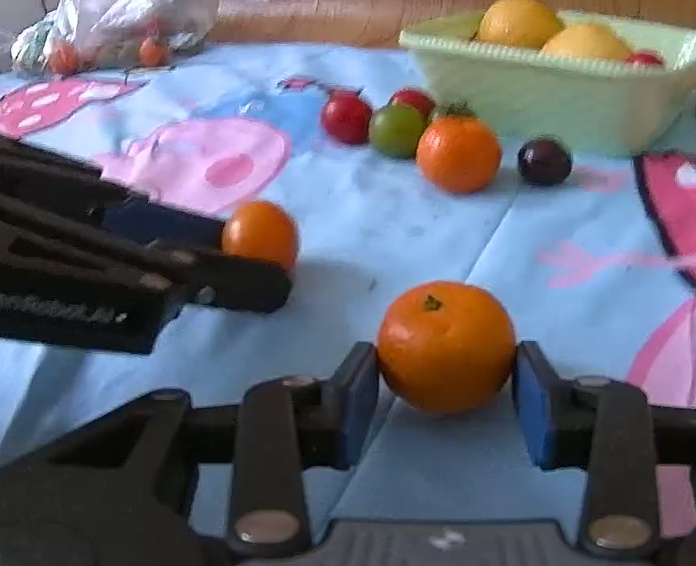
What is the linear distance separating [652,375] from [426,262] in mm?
95

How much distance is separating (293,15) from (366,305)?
1.602ft

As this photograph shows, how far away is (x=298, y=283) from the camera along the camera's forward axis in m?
0.224

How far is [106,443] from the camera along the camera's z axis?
0.083 m

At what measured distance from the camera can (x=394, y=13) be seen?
55.0 cm

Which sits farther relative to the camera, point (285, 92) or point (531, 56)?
point (285, 92)

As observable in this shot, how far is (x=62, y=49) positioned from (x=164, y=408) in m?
0.598

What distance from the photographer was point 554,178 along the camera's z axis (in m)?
0.258

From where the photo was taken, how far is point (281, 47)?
553 mm

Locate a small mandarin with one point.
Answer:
(446, 348)

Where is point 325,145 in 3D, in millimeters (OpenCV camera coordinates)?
(-14, -77, 329)

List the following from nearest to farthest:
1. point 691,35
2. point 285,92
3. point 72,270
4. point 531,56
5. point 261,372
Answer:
point 72,270 → point 261,372 → point 531,56 → point 691,35 → point 285,92

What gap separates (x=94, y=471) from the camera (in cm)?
6.9

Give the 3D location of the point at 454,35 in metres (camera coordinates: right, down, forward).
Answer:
(0.069, -0.165, 0.370)

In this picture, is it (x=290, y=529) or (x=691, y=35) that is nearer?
(x=290, y=529)

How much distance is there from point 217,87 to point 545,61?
279 mm

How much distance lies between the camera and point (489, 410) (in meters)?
0.163

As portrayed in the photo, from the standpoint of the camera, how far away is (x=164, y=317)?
146 millimetres
